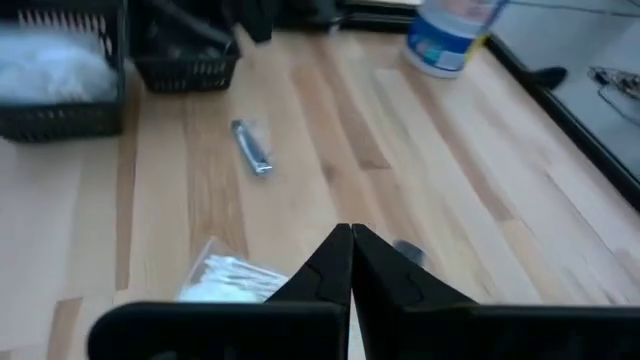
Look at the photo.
[request] From the viewpoint of this shot, is the surface at x=54, y=74 under 50 cm away? (Y/N)
[reply] Y
[request] Which is at a greater distance from the camera, the surface at x=612, y=248 or the surface at x=556, y=93?
[reply] the surface at x=556, y=93
[request] Compared with the surface at x=437, y=184, is the surface at x=190, y=224 closer to the camera? (Y/N)
[reply] Y
[request] In terms of depth, which comes first from the camera: the surface at x=61, y=135 or the surface at x=150, y=51?
[reply] the surface at x=61, y=135
